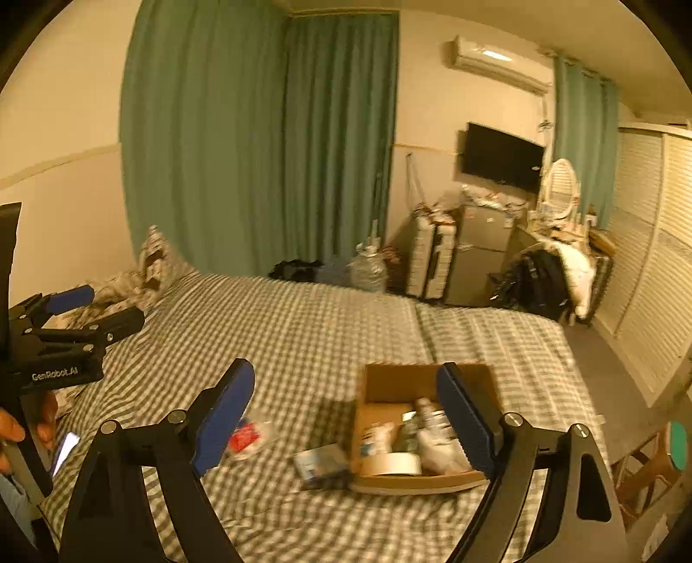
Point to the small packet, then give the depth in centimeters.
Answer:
(320, 464), 33.0 centimeters

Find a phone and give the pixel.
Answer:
(65,453)

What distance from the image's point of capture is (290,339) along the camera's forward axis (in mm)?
581

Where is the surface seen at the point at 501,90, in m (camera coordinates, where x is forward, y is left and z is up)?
(1.446, -1.295, 1.651)

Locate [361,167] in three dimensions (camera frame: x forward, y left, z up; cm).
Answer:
(207.2, -14.1, 102.5)

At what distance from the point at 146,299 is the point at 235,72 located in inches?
56.90

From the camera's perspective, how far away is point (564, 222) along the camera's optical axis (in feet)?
5.439

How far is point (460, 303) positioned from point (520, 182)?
115.3cm

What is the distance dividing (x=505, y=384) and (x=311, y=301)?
519mm

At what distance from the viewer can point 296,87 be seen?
1.768 meters

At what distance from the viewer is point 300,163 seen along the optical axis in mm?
2098

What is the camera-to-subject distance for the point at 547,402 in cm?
40.4

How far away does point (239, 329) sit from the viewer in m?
0.600

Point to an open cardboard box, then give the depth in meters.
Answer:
[380,386], 0.427 meters

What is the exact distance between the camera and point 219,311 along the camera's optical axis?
25.63 inches

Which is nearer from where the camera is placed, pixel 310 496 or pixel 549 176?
pixel 310 496

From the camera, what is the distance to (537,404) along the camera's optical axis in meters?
0.409

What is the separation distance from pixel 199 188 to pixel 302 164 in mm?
1174

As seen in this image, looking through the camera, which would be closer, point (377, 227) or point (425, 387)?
point (425, 387)

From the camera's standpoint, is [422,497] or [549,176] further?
[549,176]

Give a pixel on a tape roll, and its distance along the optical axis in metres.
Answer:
[395, 466], 0.284 metres

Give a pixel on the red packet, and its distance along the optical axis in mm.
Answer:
(246, 435), 341 mm

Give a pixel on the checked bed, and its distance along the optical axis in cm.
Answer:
(302, 329), 60.9 cm
